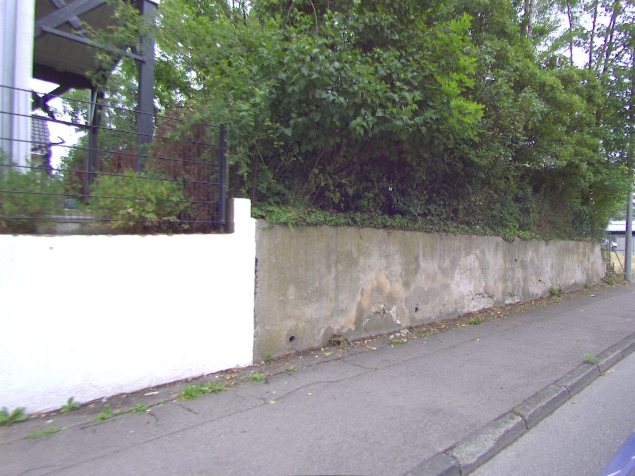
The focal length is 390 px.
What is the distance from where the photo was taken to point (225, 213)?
439 cm

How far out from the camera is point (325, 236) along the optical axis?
509 cm

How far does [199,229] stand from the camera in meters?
4.34

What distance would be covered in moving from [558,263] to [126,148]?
33.9ft

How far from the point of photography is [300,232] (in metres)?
4.84

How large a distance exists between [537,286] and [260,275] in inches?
296

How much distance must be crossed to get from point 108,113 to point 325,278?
2.94 metres

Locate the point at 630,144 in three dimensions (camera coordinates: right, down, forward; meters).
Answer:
(10.53, -3.02, 12.83)

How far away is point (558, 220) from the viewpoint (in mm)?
10373

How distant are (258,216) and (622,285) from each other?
12477 millimetres

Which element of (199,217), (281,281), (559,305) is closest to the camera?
(199,217)

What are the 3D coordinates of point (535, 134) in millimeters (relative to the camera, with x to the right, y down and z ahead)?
(5280, -2420, 9335)

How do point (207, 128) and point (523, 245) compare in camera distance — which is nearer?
point (207, 128)

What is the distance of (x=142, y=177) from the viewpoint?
4.08m

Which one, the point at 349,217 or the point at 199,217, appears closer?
the point at 199,217

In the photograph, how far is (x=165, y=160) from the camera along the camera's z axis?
420cm

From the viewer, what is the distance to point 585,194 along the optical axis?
42.1ft

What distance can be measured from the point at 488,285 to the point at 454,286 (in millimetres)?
1206

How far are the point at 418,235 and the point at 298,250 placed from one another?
7.81 ft

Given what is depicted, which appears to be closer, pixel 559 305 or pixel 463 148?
pixel 463 148

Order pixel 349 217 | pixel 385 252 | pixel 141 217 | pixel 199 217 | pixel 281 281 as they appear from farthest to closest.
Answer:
pixel 385 252 → pixel 349 217 → pixel 281 281 → pixel 199 217 → pixel 141 217

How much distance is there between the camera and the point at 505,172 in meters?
8.23

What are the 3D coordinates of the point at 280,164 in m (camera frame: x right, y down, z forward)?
(-0.46, -0.90, 4.98)
